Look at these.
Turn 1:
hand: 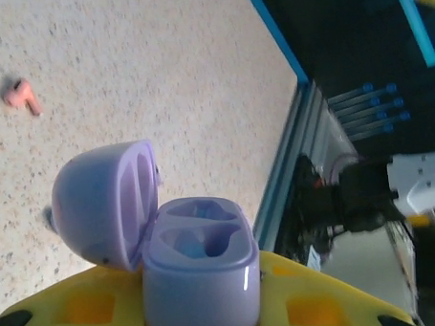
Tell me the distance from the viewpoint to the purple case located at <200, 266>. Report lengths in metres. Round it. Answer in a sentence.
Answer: The depth at the purple case located at <200, 266> is 0.06m.
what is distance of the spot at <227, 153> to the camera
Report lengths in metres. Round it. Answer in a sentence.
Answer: The spot at <227, 153> has a depth from the camera of 0.47m.
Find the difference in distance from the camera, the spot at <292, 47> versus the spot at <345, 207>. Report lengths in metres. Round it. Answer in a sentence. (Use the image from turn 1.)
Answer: Seen from the camera, the spot at <292, 47> lies further off than the spot at <345, 207> by about 0.23m.
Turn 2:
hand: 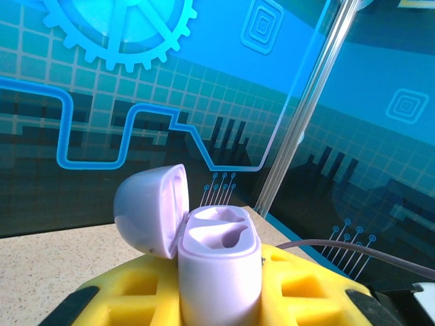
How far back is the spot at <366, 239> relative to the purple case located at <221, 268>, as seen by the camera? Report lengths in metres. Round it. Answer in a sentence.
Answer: From the camera, the spot at <366, 239> is more distant than the purple case located at <221, 268> by 0.66m.
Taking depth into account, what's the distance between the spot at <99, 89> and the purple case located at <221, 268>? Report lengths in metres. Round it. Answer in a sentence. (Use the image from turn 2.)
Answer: Between the spot at <99, 89> and the purple case located at <221, 268>, the distance is 0.50m.
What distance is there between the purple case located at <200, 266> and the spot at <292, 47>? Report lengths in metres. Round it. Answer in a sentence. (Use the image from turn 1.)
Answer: The purple case located at <200, 266> and the spot at <292, 47> sit about 0.74m from each other.
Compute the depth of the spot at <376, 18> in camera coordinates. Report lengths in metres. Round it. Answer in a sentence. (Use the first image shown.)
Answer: The estimated depth of the spot at <376, 18> from the camera is 0.65m.
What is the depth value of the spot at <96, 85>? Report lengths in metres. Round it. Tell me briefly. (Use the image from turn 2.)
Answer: The depth at the spot at <96, 85> is 0.48m.
